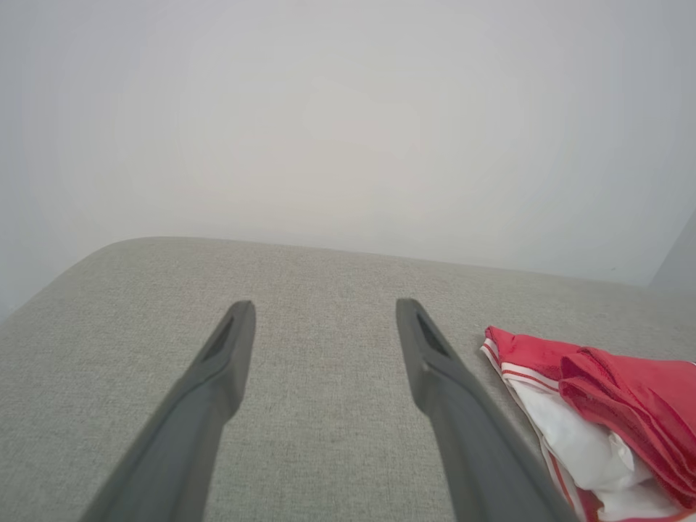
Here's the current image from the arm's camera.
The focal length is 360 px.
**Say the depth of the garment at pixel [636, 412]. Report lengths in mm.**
210 mm

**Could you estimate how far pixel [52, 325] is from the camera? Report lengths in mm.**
294 mm

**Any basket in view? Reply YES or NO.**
NO

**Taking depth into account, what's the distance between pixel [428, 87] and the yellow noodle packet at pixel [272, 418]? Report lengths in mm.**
Yellow noodle packet not found

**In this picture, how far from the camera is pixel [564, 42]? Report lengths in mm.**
536 mm

